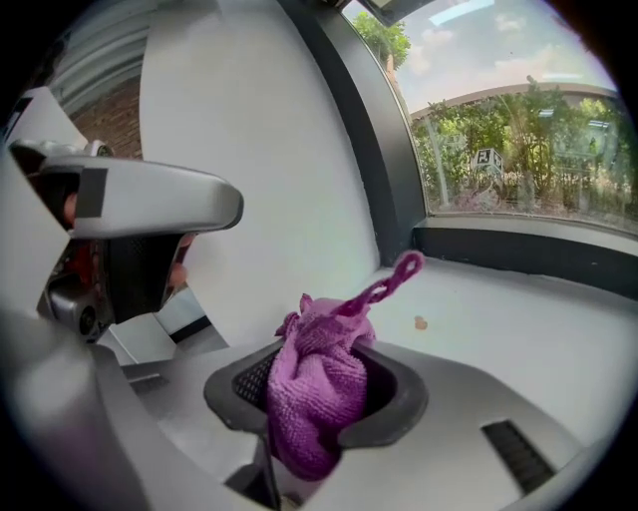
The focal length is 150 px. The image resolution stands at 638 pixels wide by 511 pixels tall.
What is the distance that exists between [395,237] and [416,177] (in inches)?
4.86

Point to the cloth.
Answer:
(319, 393)

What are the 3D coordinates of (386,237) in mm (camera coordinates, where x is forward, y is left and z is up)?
(218, -103, 33)

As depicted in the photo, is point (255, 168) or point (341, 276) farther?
point (341, 276)

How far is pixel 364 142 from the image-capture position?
0.556 feet

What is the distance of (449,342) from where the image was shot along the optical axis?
98 mm

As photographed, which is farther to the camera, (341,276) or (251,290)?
(341,276)

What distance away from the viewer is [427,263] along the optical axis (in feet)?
0.67

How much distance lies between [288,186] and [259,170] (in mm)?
35

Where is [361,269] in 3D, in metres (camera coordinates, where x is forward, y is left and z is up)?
(0.226, -0.065, -0.017)

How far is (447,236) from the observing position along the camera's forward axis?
178mm

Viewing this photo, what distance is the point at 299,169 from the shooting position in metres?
0.16

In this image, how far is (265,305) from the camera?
0.509 ft

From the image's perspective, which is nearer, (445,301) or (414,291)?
(445,301)

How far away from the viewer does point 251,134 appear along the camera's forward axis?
0.408ft

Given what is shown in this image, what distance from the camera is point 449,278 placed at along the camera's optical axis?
0.16m

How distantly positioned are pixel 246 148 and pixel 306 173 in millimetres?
71
